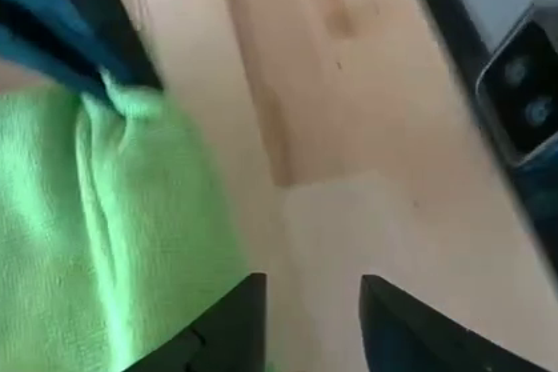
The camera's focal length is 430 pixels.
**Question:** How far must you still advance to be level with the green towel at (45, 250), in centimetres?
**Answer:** 5.1 cm

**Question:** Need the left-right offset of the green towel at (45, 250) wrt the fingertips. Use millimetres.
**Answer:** left by 99 mm

